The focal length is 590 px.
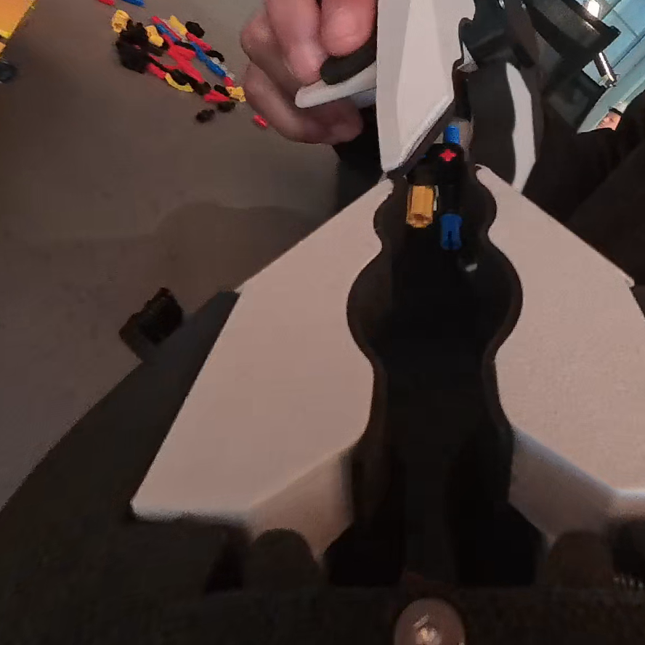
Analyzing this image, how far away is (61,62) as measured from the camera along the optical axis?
0.313 metres

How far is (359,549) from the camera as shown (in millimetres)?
200

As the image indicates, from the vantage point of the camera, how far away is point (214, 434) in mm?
79

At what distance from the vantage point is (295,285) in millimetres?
99

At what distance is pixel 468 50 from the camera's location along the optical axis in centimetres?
20.8

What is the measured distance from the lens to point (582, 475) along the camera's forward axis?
6.5 centimetres

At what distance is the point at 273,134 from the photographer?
0.413 m

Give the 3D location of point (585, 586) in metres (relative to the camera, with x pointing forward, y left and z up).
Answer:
(0.057, -0.026, -0.025)

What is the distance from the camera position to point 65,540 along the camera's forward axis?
7.1 centimetres

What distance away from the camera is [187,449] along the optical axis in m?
0.078
